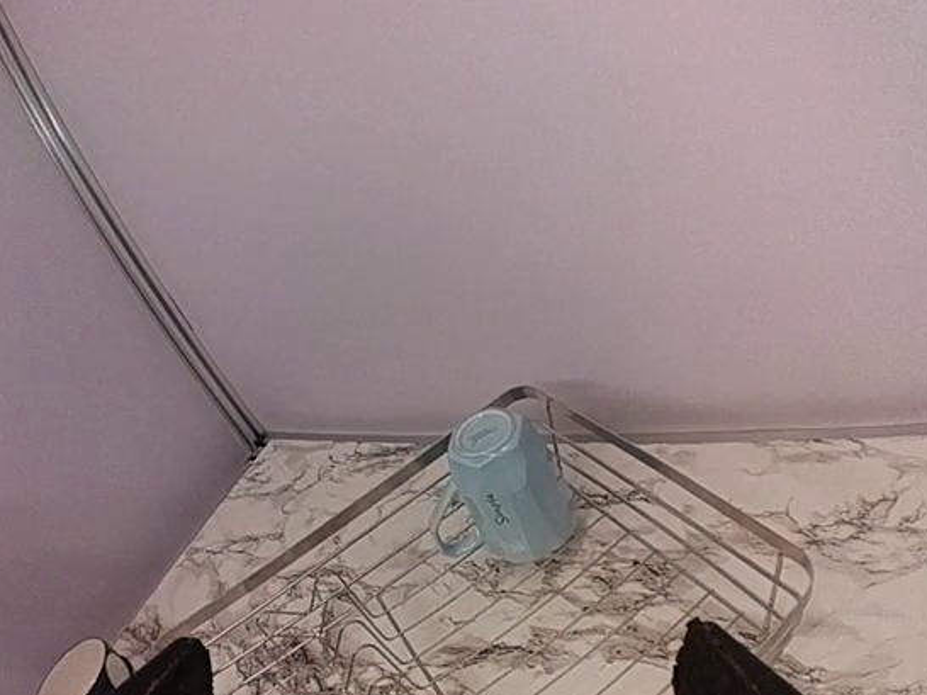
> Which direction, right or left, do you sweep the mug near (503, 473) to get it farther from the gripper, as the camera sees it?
right
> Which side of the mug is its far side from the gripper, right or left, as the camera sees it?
right
